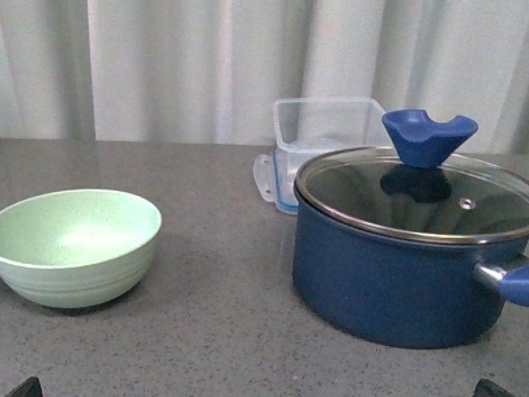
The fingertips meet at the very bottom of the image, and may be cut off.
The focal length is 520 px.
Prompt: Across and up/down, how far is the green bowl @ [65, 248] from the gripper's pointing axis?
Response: 12.9 centimetres to the left, 13.6 centimetres down

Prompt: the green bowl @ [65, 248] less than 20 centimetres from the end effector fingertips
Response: no

